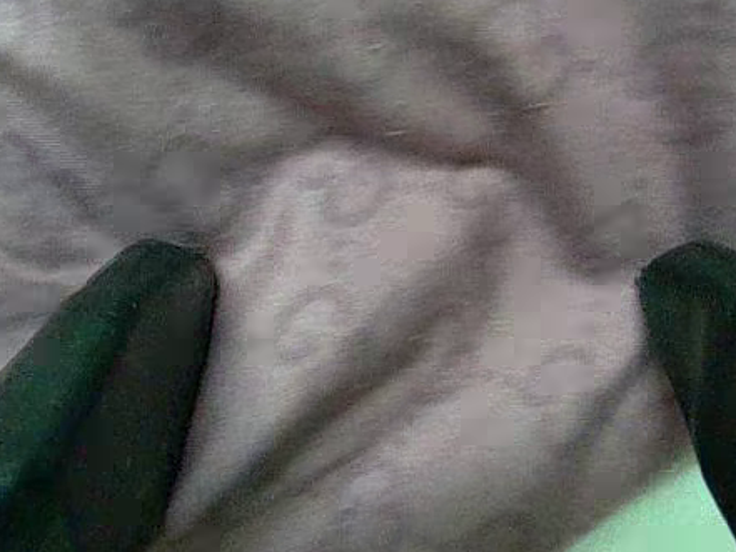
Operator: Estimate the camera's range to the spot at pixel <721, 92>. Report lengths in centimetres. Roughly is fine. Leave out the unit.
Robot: 9
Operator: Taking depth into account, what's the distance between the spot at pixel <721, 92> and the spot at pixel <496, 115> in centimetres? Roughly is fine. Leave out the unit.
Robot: 3
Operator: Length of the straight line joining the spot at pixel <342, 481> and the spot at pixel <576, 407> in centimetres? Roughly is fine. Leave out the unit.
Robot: 4
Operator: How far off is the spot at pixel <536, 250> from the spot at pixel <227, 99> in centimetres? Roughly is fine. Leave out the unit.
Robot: 5
